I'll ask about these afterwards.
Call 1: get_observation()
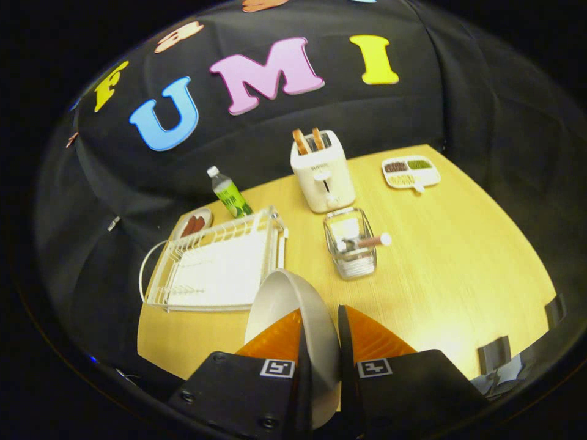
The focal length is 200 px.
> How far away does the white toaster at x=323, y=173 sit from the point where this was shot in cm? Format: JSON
{"answer_cm": 40.9}
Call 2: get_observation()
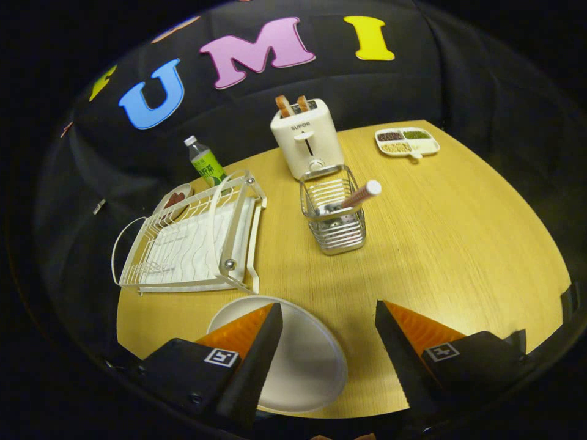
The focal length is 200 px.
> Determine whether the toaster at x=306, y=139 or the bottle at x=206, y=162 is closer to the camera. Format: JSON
{"answer": "toaster"}
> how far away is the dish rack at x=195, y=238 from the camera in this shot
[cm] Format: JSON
{"answer_cm": 43.0}
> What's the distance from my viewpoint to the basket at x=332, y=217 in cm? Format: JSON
{"answer_cm": 21.3}
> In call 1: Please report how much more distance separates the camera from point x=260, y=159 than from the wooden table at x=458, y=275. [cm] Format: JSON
{"answer_cm": 51.4}
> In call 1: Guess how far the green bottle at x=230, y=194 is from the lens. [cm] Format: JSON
{"answer_cm": 54.0}
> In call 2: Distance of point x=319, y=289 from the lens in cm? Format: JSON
{"answer_cm": 24.6}
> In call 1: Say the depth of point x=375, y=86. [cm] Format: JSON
{"answer_cm": 53.1}
